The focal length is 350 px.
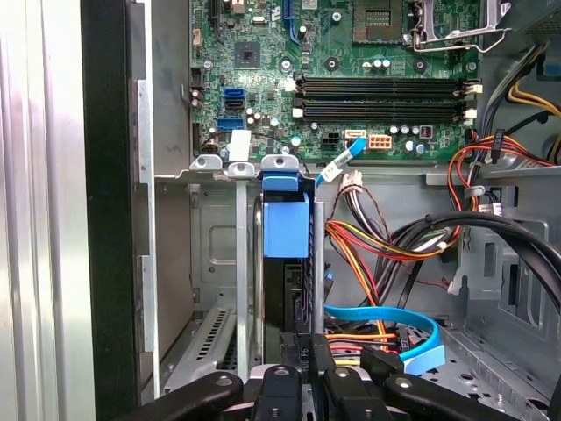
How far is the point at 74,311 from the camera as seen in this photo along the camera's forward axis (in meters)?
0.332

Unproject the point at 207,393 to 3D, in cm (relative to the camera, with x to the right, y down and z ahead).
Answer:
(-2.1, 5.1, 9.8)

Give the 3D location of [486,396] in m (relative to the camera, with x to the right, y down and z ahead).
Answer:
(0.125, 0.111, 0.209)

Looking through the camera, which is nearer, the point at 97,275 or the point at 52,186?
the point at 97,275

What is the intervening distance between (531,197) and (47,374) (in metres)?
0.446

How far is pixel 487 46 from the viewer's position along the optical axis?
281 mm

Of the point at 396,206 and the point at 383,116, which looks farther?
the point at 396,206

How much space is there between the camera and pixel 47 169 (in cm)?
32.0

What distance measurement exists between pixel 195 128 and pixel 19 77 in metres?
0.173

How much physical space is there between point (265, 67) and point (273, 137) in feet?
0.198

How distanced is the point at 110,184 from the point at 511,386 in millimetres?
253

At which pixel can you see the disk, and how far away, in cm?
(285, 289), 17.1 cm

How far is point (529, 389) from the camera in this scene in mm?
216

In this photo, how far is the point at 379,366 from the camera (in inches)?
4.81

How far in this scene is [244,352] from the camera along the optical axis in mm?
172

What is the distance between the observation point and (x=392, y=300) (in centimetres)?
32.0

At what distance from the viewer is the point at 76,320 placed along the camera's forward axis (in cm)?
33.3

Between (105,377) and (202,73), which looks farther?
(202,73)
